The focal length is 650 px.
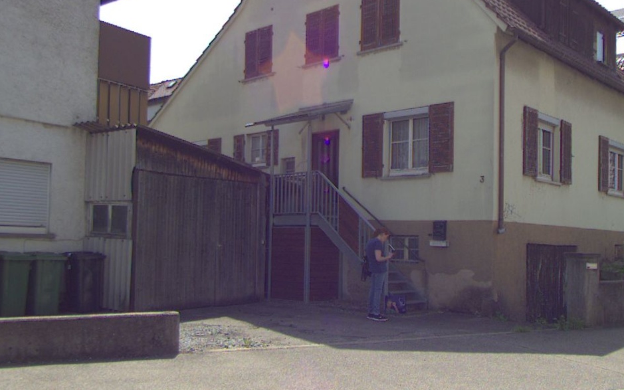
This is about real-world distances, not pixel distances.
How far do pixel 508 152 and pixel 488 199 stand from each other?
45.1 inches

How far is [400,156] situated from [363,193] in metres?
1.13

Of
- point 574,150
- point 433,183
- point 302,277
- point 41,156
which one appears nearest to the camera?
point 41,156

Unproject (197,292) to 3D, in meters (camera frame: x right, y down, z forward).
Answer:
(-2.30, 1.87, 13.11)

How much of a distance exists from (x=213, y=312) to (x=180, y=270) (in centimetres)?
117

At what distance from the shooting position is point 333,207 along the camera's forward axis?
15.2 meters

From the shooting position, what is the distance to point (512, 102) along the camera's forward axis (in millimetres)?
12940

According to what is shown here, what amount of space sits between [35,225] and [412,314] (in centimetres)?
713

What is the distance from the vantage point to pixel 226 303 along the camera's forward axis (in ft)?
45.1

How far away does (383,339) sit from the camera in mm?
9162

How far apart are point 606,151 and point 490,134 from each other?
686 cm

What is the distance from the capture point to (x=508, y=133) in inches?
503

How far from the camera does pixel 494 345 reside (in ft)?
28.6

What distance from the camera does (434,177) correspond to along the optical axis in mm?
13059

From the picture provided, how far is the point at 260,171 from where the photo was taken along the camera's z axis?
580 inches

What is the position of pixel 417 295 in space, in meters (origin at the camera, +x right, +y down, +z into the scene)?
(2.13, 1.96, 13.03)

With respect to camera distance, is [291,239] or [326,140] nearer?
[291,239]

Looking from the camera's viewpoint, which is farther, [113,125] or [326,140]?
[326,140]

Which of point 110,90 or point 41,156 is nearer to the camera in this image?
point 41,156

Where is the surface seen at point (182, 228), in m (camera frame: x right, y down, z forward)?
(-2.55, 0.65, 12.90)

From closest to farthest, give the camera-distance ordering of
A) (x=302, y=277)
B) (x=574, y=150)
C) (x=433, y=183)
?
(x=433, y=183), (x=302, y=277), (x=574, y=150)

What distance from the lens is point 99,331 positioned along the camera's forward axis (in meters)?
7.44

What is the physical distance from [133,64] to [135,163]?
2.90 metres
